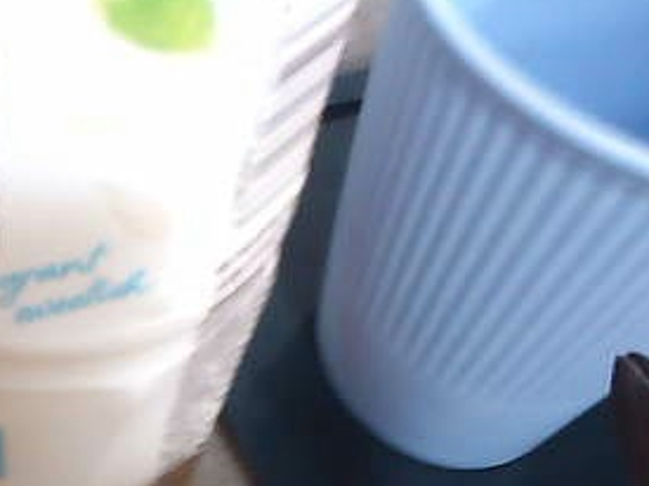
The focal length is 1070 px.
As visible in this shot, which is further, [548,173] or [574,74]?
[574,74]

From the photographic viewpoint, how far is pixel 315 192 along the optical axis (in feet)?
0.890

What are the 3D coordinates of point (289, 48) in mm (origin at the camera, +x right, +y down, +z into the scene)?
(-3, -18, 96)

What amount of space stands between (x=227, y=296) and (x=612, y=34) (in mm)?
122

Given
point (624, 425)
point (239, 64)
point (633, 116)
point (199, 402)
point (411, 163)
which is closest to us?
point (239, 64)

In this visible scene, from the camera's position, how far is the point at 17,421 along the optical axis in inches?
5.11

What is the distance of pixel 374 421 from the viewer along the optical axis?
22.9cm

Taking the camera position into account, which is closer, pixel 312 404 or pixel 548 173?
pixel 548 173

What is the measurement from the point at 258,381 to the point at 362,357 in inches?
1.06

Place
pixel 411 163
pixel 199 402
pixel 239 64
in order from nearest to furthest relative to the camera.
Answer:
1. pixel 239 64
2. pixel 199 402
3. pixel 411 163

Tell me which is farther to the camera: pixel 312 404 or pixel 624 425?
pixel 312 404

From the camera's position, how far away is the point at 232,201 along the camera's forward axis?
0.109 m

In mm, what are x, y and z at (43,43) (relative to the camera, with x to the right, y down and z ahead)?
(-23, -16, 83)

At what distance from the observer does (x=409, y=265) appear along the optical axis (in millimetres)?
188

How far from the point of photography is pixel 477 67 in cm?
14.9

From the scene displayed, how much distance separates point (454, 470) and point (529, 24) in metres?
0.093

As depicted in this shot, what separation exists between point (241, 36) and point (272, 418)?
14.9 centimetres

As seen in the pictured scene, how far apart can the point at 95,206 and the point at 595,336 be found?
106 millimetres

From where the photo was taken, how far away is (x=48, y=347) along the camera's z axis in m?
0.117

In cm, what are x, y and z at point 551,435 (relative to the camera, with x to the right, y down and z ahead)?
(4.6, 3.9, 23.3)

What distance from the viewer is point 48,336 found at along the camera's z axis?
115 mm

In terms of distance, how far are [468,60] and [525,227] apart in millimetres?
28

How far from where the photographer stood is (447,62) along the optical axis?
154mm
